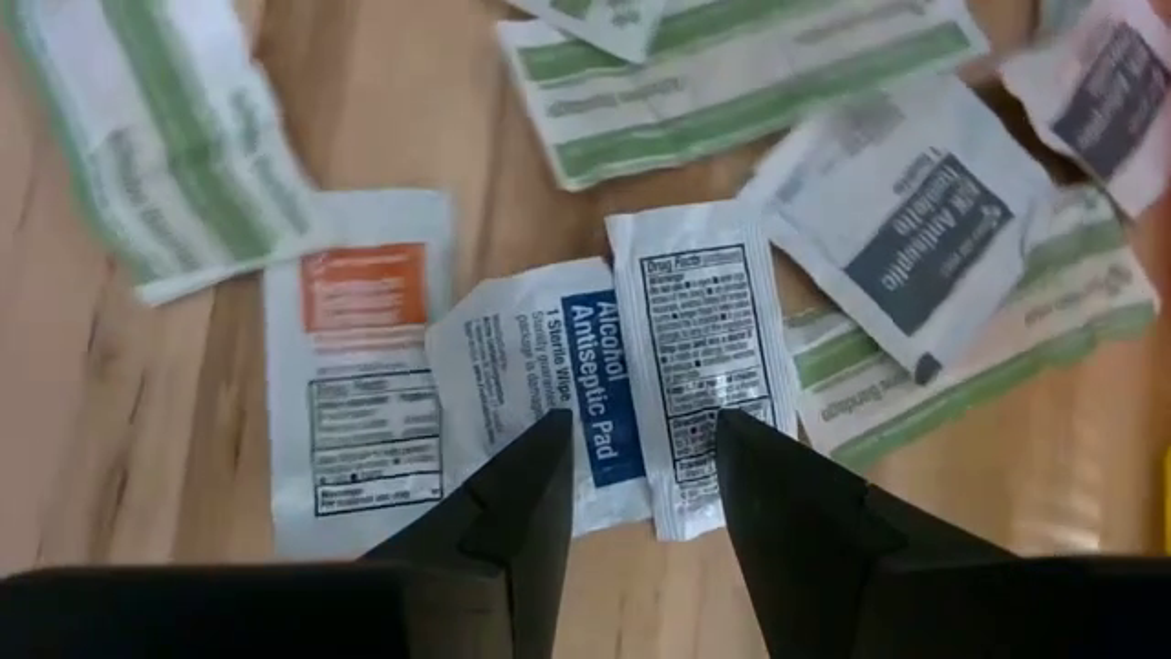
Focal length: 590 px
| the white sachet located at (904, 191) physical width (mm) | 56 |
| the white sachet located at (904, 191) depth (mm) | 123 |
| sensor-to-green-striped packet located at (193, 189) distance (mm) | 100 |
